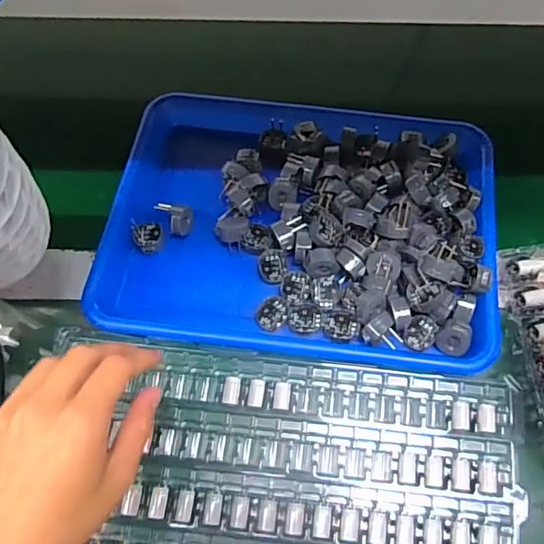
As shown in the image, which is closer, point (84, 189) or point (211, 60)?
point (84, 189)

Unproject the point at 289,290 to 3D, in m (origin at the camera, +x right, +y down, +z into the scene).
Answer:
(0.015, 0.015, 0.427)

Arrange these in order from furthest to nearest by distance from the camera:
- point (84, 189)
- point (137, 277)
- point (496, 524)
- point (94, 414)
point (84, 189)
point (137, 277)
point (496, 524)
point (94, 414)

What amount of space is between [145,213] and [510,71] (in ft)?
2.385

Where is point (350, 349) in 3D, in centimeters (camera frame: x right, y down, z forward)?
(6.3, 6.2, 40.6)

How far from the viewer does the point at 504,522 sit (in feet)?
1.150

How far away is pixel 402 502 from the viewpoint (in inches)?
14.20

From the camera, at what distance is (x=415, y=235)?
42.4 centimetres

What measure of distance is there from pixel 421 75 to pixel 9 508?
97.4cm

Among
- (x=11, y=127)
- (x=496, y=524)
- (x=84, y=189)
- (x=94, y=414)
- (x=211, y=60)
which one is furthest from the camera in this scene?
(x=211, y=60)

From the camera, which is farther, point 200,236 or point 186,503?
point 200,236

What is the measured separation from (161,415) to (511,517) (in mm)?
266

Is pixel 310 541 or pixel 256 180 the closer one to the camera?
pixel 310 541

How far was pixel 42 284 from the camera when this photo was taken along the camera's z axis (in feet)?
1.507

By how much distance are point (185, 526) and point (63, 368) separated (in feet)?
0.512

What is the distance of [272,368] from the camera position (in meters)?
0.405

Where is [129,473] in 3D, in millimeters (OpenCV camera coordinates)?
(-79, 112, 287)

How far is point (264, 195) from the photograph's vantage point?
470mm

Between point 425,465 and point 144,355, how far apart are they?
21.9 centimetres

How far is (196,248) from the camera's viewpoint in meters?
0.460

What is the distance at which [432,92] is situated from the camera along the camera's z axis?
984mm

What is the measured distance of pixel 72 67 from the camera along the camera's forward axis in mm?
801

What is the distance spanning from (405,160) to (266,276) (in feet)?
0.550
